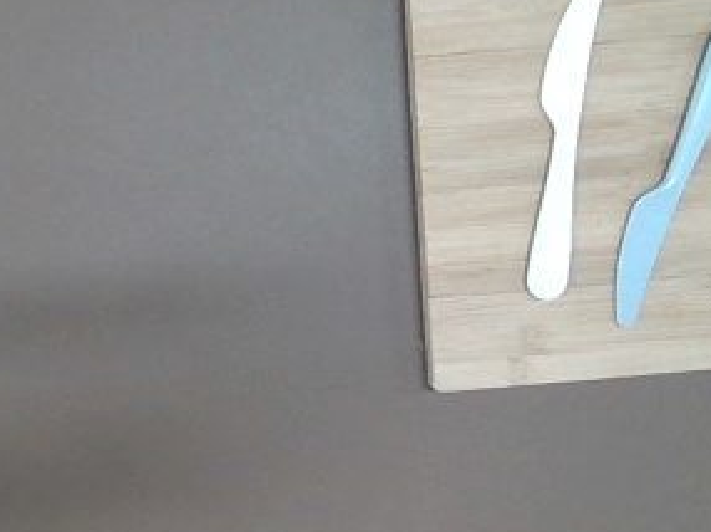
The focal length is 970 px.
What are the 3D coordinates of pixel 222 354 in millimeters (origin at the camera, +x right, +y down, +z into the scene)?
(-77, 51, 548)

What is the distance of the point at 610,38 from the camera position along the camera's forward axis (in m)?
0.550

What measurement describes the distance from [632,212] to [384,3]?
0.178 metres

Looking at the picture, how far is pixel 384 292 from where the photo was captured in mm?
557

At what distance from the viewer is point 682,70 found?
556 mm

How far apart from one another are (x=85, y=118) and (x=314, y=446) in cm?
22.8

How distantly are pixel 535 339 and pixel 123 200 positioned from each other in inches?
9.65

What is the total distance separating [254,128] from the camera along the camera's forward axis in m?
0.541

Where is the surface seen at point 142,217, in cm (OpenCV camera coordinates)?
(-12.1, -2.7, 53.6)

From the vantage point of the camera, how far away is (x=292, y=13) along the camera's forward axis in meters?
0.540

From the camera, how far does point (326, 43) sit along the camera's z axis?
21.39 inches

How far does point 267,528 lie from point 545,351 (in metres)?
0.190

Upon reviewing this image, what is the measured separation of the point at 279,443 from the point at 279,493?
0.099 feet

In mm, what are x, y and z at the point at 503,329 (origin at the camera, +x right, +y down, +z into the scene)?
(81, 36, 557)

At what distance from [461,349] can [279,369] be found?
10.3 cm

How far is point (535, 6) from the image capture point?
0.543m

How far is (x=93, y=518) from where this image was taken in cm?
54.5

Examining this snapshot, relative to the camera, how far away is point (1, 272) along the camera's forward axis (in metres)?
0.528
